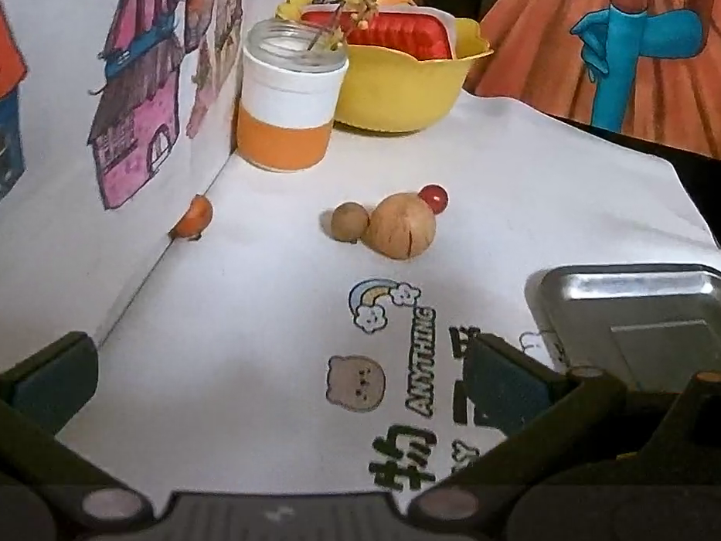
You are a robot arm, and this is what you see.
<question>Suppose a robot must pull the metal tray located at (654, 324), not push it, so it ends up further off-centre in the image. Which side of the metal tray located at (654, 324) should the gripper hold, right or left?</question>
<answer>right</answer>
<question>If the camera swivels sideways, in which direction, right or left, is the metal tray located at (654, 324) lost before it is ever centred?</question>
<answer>left</answer>
